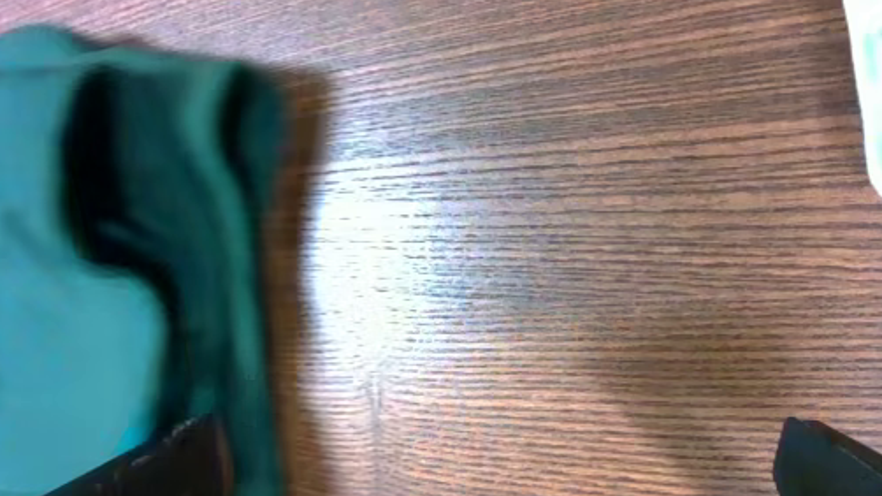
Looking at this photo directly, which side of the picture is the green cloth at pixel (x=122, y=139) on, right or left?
Left.

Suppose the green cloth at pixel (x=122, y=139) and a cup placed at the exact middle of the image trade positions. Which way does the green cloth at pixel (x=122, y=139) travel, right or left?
Right.

